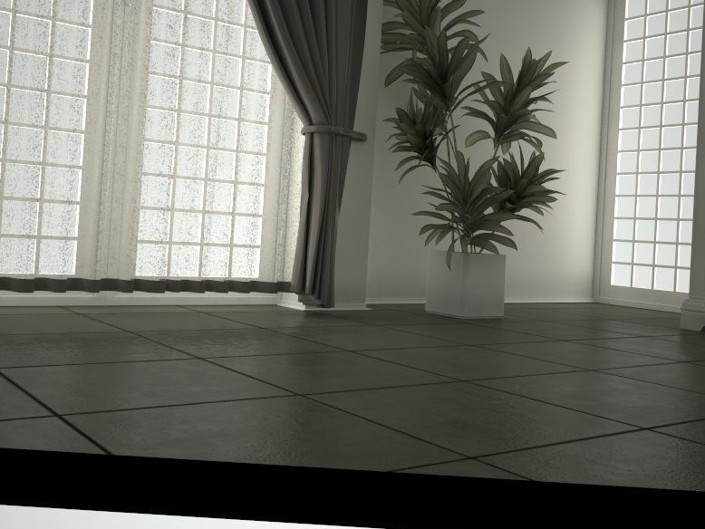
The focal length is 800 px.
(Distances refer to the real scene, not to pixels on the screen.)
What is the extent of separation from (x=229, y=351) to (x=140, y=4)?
5.91 feet

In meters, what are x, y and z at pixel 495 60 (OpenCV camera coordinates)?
(0.98, -1.40, 5.44)

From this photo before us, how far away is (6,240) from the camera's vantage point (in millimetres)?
3348

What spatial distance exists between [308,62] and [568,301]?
3.14 m

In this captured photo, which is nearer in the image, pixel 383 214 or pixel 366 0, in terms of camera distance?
pixel 366 0

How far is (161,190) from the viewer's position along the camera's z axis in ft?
12.0

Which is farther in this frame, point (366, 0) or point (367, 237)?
point (367, 237)

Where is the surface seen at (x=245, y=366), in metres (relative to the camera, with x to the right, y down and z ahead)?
(-0.33, 0.31, 2.46)

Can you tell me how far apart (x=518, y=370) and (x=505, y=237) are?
172cm

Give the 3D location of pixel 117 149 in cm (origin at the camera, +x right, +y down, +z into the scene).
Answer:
(-107, -52, 360)

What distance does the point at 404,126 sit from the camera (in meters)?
4.40

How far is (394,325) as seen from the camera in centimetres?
381

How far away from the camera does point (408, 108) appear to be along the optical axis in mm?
4581

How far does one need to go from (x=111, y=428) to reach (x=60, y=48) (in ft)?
7.58

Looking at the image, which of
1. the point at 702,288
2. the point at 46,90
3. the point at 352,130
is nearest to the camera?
the point at 46,90

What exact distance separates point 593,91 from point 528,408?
15.0 ft

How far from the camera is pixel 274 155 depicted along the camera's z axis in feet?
13.3

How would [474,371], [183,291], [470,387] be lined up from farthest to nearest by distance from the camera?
1. [183,291]
2. [474,371]
3. [470,387]

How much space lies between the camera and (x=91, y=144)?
3.52 metres

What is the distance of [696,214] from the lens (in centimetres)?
449

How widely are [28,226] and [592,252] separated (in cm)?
431

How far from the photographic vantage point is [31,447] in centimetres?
148

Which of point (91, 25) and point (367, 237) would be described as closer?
point (91, 25)
